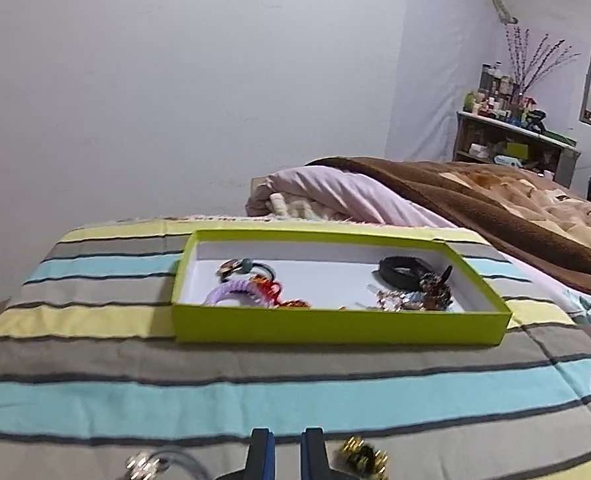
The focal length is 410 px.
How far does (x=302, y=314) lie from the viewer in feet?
0.947

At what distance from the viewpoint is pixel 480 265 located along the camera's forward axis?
476 mm

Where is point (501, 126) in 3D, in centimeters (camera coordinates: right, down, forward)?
(126.6, -78.1, 227.5)

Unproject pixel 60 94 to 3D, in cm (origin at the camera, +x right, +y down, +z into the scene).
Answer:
(-69.0, -48.3, 103.5)

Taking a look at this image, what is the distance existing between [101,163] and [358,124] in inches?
46.07

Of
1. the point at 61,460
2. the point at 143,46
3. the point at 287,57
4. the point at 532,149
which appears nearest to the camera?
the point at 61,460

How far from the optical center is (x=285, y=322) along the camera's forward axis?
29.0 centimetres

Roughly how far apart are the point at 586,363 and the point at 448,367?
16.1 centimetres

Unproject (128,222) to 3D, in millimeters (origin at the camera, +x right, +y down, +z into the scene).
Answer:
(-220, -30, 511)

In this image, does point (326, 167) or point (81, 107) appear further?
point (81, 107)

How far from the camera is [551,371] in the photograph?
295 millimetres

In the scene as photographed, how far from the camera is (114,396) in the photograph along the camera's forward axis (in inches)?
9.04

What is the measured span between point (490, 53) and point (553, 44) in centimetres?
47.2

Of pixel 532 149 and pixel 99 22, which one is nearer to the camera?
pixel 99 22

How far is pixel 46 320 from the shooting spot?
11.71 inches

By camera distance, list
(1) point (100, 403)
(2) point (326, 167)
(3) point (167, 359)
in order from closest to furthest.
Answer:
(1) point (100, 403), (3) point (167, 359), (2) point (326, 167)

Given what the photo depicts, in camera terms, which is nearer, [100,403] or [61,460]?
[61,460]

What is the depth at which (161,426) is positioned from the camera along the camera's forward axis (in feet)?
0.699

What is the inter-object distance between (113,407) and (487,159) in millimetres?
2609

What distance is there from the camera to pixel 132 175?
4.213 feet

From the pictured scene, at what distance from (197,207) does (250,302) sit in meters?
1.204

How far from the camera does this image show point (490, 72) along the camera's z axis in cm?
242.8

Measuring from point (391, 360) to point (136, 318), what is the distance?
20.8cm
